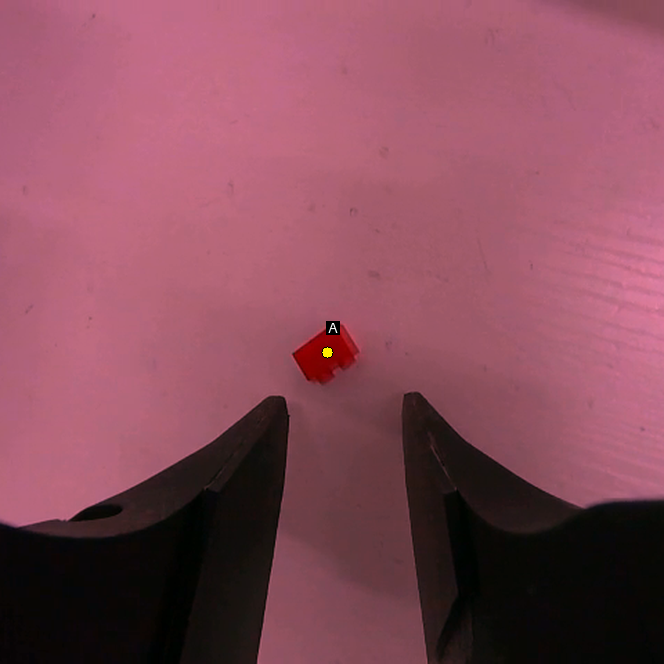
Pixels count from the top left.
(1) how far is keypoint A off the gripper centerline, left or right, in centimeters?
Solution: 0.5 centimetres to the left
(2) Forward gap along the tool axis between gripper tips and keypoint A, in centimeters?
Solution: About 1.7 centimetres
